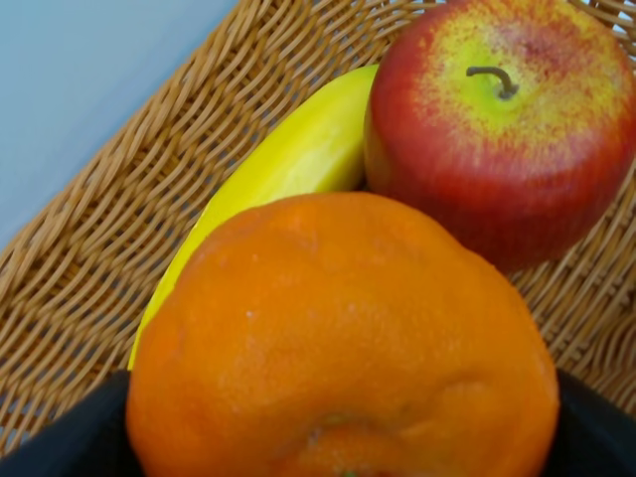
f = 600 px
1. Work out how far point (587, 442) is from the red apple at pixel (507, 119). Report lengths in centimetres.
The distance is about 8.6 centimeters.
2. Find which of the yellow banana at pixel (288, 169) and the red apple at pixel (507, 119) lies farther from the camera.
The yellow banana is more distant.
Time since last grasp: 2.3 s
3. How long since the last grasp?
2.3 seconds
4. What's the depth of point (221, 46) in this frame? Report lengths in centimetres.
19.8 centimeters from the camera.
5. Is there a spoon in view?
No, there's no spoon in view.
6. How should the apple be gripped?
Gently, around its sides.
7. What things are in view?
An orange fruit, an apple and a banana in a wicker basket, with dark gripper parts at the edge.
